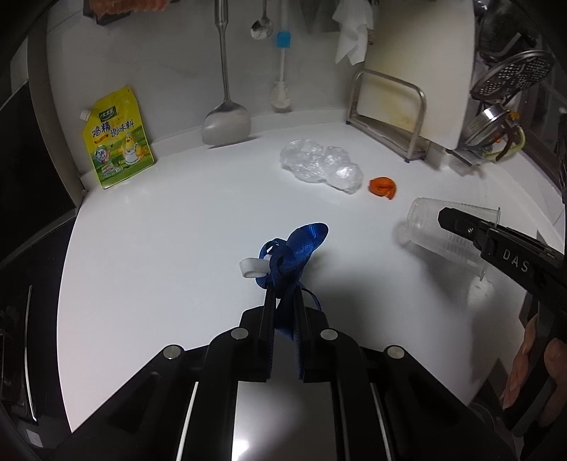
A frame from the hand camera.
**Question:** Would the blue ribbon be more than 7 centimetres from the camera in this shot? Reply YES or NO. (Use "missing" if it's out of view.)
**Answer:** YES.

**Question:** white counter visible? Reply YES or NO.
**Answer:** YES.

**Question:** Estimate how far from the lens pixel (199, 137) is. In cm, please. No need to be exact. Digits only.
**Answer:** 39

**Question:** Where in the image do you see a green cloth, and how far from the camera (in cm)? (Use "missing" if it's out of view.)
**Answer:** missing

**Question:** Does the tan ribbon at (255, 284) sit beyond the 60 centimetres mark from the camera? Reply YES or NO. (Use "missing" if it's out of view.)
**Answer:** missing

